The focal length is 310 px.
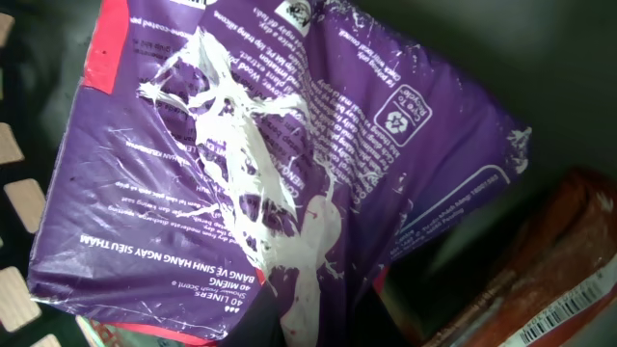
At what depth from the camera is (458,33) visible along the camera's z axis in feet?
0.384

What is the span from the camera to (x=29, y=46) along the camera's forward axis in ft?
0.481

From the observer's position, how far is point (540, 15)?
0.110m

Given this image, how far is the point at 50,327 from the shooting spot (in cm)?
14.2

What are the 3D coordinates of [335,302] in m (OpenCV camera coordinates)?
(0.006, 0.028, 0.069)

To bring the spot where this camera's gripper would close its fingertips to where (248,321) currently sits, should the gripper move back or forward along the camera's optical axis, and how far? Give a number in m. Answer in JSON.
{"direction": "back", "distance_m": 0.032}

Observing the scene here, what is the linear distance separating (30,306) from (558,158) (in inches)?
9.08

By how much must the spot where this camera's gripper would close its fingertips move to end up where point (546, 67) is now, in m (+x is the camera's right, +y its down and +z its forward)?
(0.087, -0.073, 0.019)

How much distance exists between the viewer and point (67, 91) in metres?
0.158

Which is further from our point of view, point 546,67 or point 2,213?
point 2,213

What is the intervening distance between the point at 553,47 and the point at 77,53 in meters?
0.206

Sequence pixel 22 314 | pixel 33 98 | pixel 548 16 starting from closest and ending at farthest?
pixel 548 16 → pixel 22 314 → pixel 33 98

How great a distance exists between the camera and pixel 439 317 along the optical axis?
139 mm

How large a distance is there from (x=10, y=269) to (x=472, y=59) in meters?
0.212

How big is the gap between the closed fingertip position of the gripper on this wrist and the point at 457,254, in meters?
0.076

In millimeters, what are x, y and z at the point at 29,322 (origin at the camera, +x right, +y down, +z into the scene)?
(-123, 65, 136)

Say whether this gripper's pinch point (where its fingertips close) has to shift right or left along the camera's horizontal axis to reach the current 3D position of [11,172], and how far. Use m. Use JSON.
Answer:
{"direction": "left", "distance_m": 0.141}

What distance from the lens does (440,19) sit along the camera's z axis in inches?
4.63

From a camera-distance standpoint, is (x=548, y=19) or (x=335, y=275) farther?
(x=548, y=19)

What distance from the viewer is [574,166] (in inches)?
4.69

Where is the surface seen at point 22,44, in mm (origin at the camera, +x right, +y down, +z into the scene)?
(-135, -60, 145)

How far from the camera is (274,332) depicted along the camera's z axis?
6.1cm

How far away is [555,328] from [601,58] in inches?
3.73

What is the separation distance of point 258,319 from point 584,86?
137 millimetres

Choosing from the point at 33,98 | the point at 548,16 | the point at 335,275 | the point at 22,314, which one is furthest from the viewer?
the point at 33,98

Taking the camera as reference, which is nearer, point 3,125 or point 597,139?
point 597,139

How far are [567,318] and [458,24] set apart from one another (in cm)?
10.5
